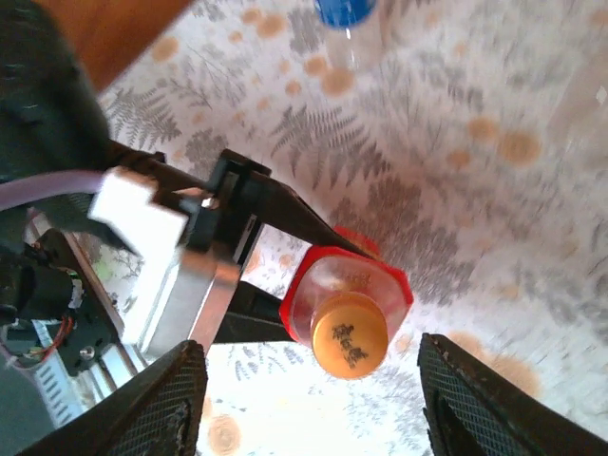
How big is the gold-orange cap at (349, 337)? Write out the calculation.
Real span ~ 3.2 cm
Edges: (349, 292), (349, 378)
Span in pixels = 378 - 292 = 86 px
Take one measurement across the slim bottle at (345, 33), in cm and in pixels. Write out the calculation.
Real span ~ 6.1 cm
Edges: (326, 36), (381, 30)
Span in pixels = sqrt((381 - 326)**2 + (36 - 30)**2) = 55 px
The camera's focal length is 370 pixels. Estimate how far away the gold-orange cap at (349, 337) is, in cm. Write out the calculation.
Distance from the camera = focal length * real span / span in pixels = 370 * 3.2 / 86 = 13.8 cm
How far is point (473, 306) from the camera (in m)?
0.331
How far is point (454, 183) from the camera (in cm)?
36.9
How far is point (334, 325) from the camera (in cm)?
13.7
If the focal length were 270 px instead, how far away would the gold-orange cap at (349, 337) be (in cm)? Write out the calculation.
Distance from the camera = focal length * real span / span in pixels = 270 * 3.2 / 86 = 10.0 cm
